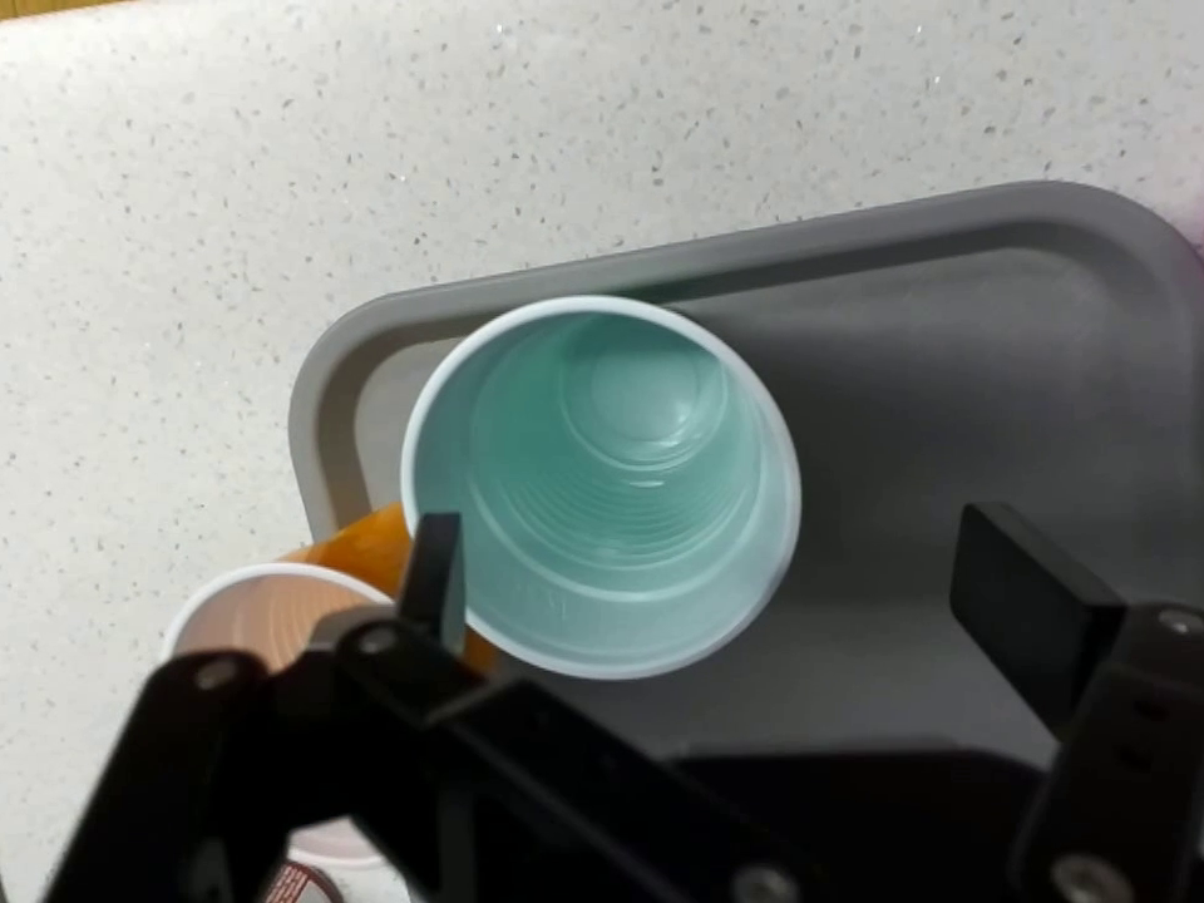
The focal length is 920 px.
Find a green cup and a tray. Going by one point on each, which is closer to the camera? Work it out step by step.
Green cup: at (598, 440), depth ≈ 32.8 cm
Tray: at (977, 336), depth ≈ 29.4 cm
Compare the depths: 29.4 < 32.8
Closer to the camera: tray
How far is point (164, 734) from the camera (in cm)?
9.8
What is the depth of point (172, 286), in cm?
35.1
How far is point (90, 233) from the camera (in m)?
0.352
